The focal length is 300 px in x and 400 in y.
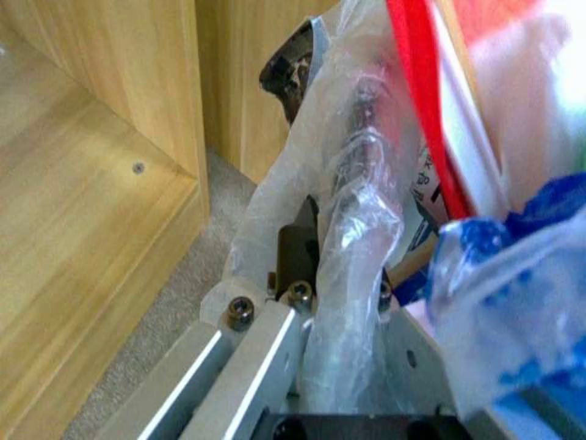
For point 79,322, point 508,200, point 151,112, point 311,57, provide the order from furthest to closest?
1. point 151,112
2. point 79,322
3. point 311,57
4. point 508,200

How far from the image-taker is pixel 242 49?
0.367 m

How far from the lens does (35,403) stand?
26.8 centimetres

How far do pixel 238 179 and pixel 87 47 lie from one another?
0.796 ft

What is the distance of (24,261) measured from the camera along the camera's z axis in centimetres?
30.9

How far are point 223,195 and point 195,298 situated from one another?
139 mm

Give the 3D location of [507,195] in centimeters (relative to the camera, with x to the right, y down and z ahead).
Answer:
(8.7, -0.8, 11.9)

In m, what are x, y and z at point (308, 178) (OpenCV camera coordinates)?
(0.008, -0.016, 0.143)

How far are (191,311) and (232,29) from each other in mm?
281

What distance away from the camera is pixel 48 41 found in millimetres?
394

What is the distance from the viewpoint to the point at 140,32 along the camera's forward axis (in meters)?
0.289

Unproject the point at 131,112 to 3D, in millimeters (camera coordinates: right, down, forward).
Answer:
(-207, -108, 379)

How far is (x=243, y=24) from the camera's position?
353mm

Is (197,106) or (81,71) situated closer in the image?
(197,106)

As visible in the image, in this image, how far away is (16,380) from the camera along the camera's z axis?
0.879 ft

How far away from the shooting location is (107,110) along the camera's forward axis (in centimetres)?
40.3

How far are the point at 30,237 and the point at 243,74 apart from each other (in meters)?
0.282

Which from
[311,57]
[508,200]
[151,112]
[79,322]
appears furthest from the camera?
[151,112]

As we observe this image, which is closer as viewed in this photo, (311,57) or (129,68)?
(311,57)

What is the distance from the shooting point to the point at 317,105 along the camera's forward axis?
5.61 inches

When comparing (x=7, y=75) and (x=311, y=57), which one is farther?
(x=7, y=75)

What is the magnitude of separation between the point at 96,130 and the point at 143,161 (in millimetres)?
74

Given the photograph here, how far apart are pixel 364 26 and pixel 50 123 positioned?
42.7 centimetres
